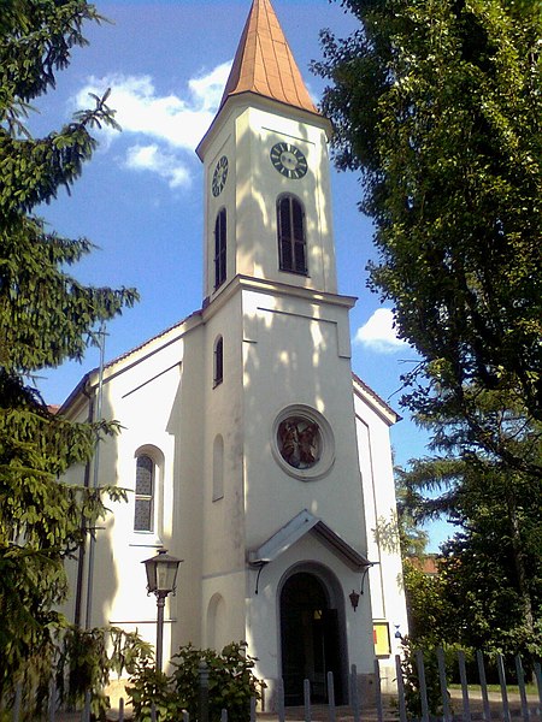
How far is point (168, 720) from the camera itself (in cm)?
822

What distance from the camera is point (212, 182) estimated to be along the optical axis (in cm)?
2209

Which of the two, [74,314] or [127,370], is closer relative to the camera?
[74,314]

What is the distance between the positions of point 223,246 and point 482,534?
12.6 meters

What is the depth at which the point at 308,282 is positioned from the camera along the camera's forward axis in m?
19.4

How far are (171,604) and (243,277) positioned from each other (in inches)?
342

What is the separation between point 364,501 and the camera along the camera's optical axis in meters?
19.1

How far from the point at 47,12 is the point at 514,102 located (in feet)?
21.8

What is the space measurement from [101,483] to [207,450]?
121 inches

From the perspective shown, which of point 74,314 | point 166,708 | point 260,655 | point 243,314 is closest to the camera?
point 166,708

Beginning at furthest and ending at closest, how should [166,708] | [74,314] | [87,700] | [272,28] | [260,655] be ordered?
[272,28], [260,655], [74,314], [166,708], [87,700]

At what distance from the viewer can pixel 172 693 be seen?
8.59 meters

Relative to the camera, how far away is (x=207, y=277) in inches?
825

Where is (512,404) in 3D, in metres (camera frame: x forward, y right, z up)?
(17.94, 6.52, -1.19)

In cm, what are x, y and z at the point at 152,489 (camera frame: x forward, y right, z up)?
(1797, -321, -347)

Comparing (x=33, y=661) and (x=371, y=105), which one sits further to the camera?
(x=371, y=105)

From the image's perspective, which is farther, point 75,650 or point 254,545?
point 254,545

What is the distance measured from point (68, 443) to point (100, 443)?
7801 millimetres

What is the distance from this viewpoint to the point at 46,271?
31.6 feet

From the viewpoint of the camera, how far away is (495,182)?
9086mm

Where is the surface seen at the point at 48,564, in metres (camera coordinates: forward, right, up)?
(8.10, -2.71, -2.49)

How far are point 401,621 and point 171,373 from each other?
956 centimetres

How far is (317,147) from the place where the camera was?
21.4m
